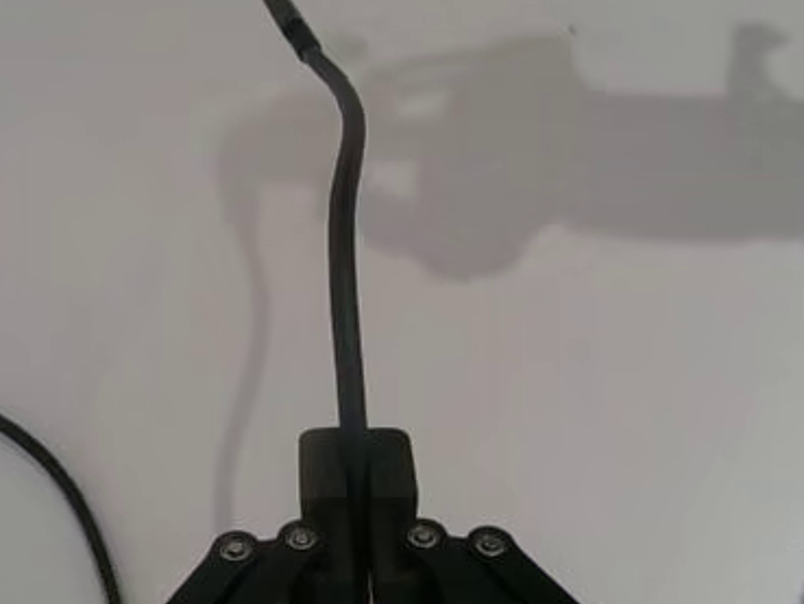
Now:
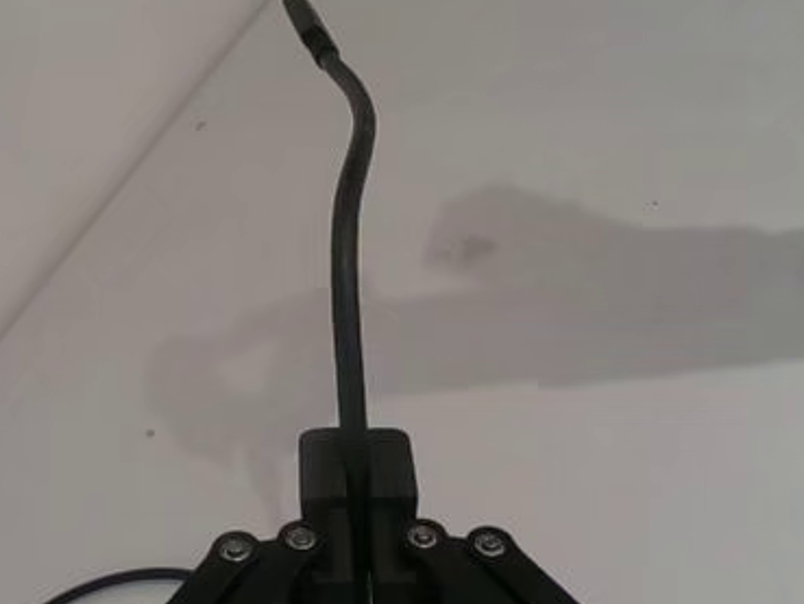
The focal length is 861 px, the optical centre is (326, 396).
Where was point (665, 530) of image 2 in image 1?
[522, 432]
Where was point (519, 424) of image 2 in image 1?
[375, 258]
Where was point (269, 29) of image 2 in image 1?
out of view
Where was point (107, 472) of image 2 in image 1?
out of view
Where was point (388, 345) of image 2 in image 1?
[230, 118]
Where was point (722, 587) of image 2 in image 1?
[573, 516]
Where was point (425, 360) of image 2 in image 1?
[273, 149]
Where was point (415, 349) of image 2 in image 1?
[262, 131]
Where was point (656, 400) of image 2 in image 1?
[547, 256]
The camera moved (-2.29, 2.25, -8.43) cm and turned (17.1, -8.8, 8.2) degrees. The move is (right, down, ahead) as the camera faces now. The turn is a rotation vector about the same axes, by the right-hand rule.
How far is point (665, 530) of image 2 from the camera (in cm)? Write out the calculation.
Match in image 1: (522, 432)
Lens distortion: small
Without the rotation = (522, 432) rotated by (-17.1, 8.8, -8.2) degrees = (707, 667)
Parallax in y = 667 - 530 = 137 px
Pixels from centre = 667 - 396 = 271 px
Depth = (focal length × move down - pixels from centre × move ahead) / parallax = (861 × 2.25 - 271 × (-8.43)) / 137 = (1937.25 - (-2284.53)) / 137 = 4221.78 / 137 = 30.8 cm
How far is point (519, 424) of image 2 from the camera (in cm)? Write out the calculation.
Match in image 1: (375, 258)
Lens distortion: small
Without the rotation = (375, 258) rotated by (-17.1, 8.8, -8.2) degrees = (508, 501)
Parallax in y = 501 - 424 = 77 px
Pixels from centre = 501 - 396 = 105 px
Depth = (focal length × move down - pixels from centre × move ahead) / parallax = (861 × 2.25 - 105 × (-8.43)) / 77 = (1937.25 - (-885.15)) / 77 = 2822.4 / 77 = 36.7 cm
